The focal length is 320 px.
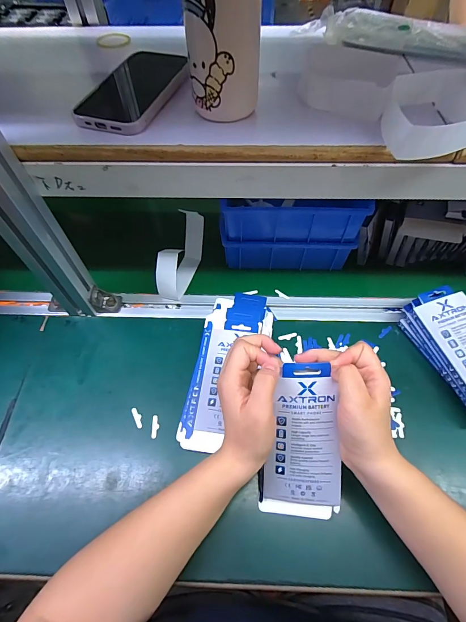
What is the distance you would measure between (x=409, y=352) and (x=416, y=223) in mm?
176

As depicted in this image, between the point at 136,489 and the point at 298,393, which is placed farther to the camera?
the point at 136,489

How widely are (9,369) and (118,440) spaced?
0.597 feet

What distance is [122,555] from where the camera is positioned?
27.2cm

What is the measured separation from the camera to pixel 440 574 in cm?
28.1

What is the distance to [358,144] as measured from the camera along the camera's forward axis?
29.2cm

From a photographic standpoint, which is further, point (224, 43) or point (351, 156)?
point (351, 156)

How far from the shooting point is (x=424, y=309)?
0.417 m

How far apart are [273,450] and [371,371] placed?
0.126 meters

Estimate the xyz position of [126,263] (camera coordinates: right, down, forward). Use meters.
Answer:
(-0.256, -0.114, 0.773)

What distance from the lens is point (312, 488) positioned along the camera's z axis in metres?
0.327

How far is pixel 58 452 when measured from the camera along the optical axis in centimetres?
37.7

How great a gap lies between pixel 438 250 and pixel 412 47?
0.266m

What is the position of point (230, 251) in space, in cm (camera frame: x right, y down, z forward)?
(-0.4, -8.9, 48.0)

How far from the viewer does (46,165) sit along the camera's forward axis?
31.1 centimetres

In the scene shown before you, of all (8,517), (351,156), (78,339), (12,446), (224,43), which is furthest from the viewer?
(78,339)

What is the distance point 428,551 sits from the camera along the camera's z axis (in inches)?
11.12

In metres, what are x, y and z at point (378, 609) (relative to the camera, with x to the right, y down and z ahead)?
(0.177, 0.363, 0.391)

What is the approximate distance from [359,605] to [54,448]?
16.53 inches

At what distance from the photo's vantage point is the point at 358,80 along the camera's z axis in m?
0.299

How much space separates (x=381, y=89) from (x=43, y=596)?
528 millimetres

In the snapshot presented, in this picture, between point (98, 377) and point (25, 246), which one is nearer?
point (25, 246)

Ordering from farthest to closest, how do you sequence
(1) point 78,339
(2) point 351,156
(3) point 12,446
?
1. (1) point 78,339
2. (3) point 12,446
3. (2) point 351,156
